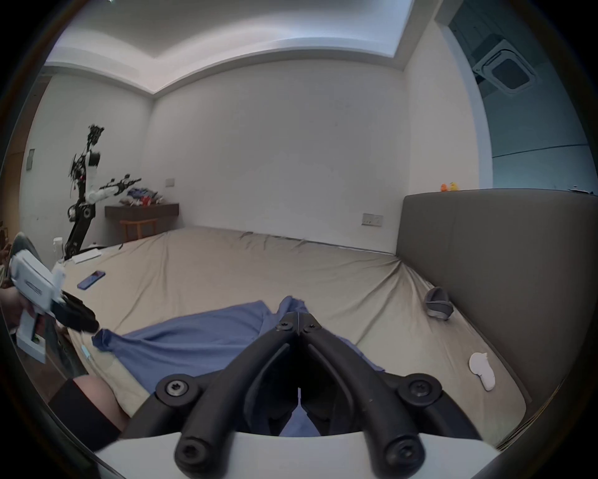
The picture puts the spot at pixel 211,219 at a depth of one hundred sixty-six centimetres.
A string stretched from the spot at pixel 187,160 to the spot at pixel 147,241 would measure one hundred eight centimetres.
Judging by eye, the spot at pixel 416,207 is one hundred three centimetres from the camera.
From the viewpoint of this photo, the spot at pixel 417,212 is one hundred one centimetres away.
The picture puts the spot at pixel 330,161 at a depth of one hundred thirty-six centimetres.
